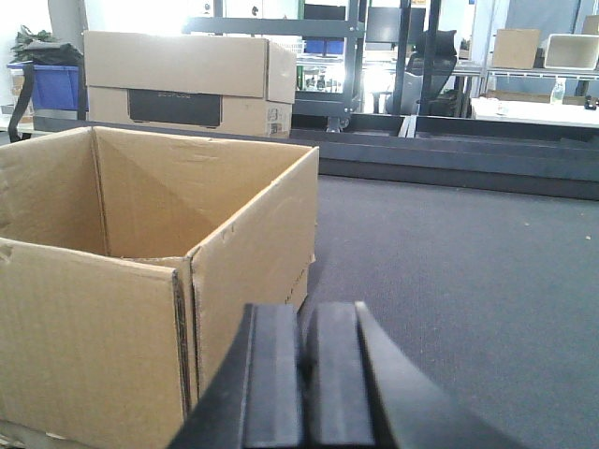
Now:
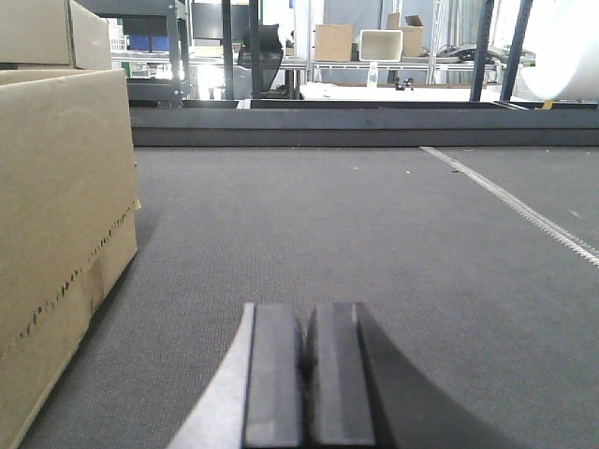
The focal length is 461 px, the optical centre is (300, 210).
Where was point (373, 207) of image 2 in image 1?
[542, 280]
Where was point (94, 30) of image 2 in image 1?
[285, 63]
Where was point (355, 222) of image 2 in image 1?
[518, 297]
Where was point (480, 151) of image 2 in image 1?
out of view
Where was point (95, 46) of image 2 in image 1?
[284, 77]
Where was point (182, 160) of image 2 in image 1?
[347, 192]
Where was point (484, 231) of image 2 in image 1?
out of view
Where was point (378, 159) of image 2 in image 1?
[553, 214]
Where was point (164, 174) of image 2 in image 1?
[331, 208]
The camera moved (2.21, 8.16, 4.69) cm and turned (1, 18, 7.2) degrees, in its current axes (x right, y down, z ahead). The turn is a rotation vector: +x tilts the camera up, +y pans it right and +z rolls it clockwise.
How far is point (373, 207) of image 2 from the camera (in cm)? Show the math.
Same point in image 1: (542, 280)
Lens distortion: small
Corrected for the turn = (542, 280) rotated by (-1, -18, -7.2) degrees = (386, 261)
Disparity in y = 261 − 207 = 54 px
Pixels from centre = 261 − 210 = 51 px
Depth = (focal length × move down − pixels from centre × move ahead) / disparity = (461 × 8.16 − 51 × 4.69) / 54 = (3761.76 − 239.19) / 54 = 3522.57 / 54 = 65.2 cm
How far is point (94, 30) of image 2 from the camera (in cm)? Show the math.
Same point in image 1: (285, 63)
Lens distortion: small
Corrected for the turn = (285, 63) rotated by (-1, -18, -7.2) degrees = (115, 75)
Disparity in y = 75 − 30 = 45 px
Pixels from centre = 75 − 210 = -135 px
Depth = (focal length × move down − pixels from centre × move ahead) / disparity = (461 × 8.16 − (-135) × 4.69) / 45 = (3761.76 − (-633.15)) / 45 = 4394.91 / 45 = 97.7 cm
